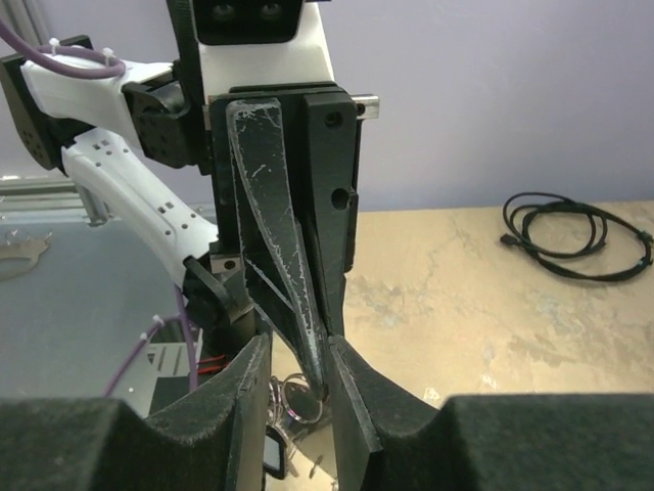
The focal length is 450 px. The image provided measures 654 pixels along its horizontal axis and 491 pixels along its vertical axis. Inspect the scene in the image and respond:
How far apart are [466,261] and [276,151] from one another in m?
0.525

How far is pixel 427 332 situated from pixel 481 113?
34.2cm

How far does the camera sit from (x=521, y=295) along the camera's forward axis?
605 mm

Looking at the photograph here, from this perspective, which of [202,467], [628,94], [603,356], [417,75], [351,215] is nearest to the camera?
[202,467]

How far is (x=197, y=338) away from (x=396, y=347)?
24.3 cm

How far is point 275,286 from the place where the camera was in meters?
0.202

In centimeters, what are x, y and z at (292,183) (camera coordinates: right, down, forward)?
(-1.5, -2.7, 19.5)

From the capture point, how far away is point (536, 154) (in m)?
0.723

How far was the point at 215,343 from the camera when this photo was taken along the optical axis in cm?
50.1

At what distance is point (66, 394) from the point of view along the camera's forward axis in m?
0.484

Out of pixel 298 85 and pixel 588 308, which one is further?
pixel 588 308

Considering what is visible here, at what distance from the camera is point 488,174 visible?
29.08 inches

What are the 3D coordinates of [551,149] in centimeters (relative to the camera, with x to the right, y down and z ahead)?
(35.3, -15.1, 71.8)

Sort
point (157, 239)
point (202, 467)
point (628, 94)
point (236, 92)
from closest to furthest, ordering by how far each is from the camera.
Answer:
point (202, 467), point (236, 92), point (157, 239), point (628, 94)

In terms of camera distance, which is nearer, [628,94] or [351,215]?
[351,215]

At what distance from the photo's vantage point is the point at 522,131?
0.696 metres

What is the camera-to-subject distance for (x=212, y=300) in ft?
1.416

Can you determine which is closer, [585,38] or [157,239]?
[157,239]

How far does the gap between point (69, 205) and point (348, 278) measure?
0.518 m

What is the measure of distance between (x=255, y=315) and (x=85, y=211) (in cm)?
43.1

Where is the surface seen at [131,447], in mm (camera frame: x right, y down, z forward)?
(-17, 18, 38)

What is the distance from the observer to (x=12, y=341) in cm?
54.0

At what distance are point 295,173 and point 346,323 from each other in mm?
399
